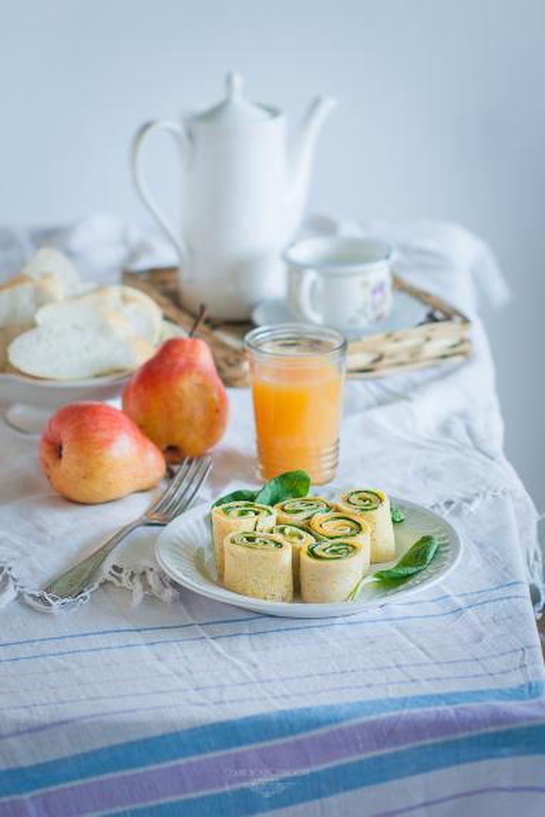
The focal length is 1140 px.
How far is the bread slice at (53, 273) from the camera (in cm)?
138.0
